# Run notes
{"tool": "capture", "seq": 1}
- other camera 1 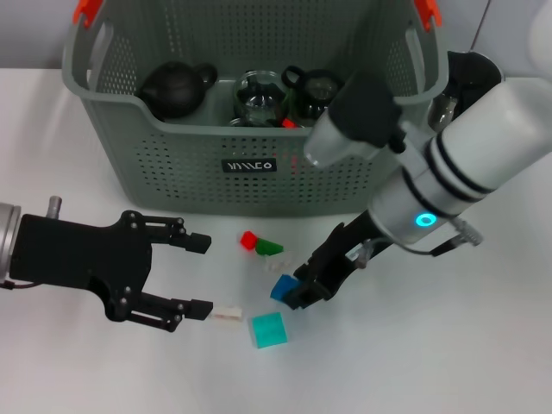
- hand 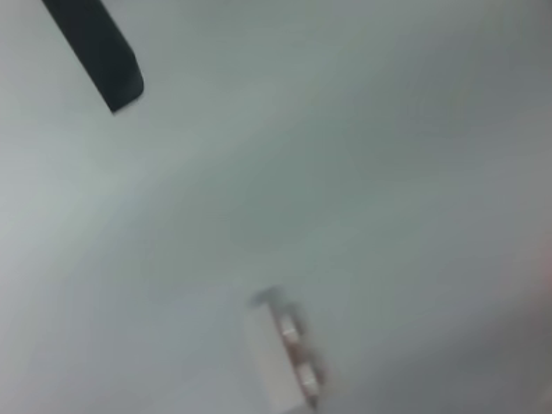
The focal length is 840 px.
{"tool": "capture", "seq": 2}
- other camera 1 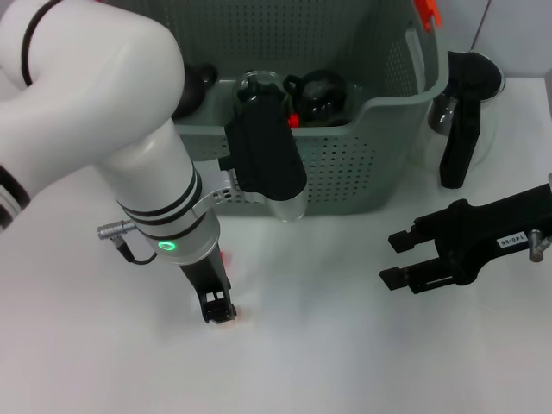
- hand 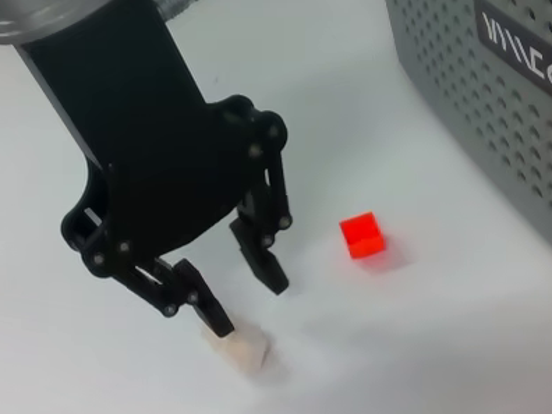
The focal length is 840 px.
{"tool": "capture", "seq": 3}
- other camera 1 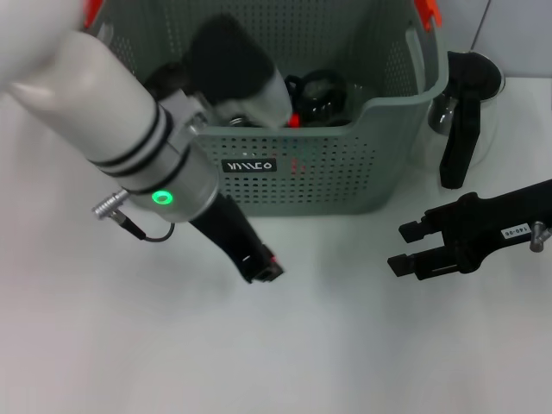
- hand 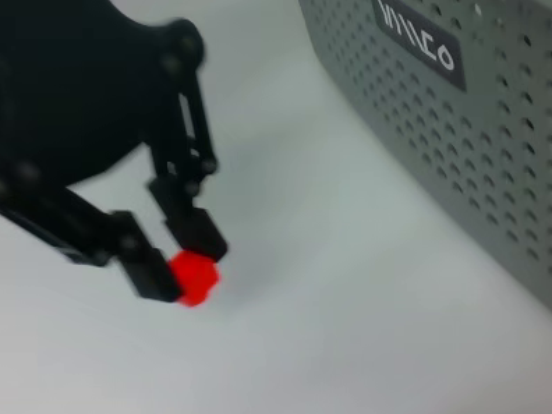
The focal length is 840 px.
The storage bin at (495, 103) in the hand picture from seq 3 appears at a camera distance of 26.2 cm.
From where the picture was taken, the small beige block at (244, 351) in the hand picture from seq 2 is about 34.8 cm away.
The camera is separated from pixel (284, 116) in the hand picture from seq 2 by 46.1 cm.
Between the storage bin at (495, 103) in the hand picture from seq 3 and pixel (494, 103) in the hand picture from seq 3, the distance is 0.1 cm.
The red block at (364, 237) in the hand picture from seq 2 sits 37.2 cm from the camera.
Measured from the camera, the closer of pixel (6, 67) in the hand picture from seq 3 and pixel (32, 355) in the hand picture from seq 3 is pixel (6, 67) in the hand picture from seq 3.
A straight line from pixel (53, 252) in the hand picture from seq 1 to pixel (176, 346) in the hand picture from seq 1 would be 5.9 cm long.
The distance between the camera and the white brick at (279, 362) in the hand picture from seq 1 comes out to 24.6 cm.
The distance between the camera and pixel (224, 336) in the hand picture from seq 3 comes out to 35.8 cm.
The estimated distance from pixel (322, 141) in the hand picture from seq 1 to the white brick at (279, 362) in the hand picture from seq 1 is 7.8 cm.
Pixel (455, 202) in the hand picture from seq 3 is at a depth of 34.4 cm.
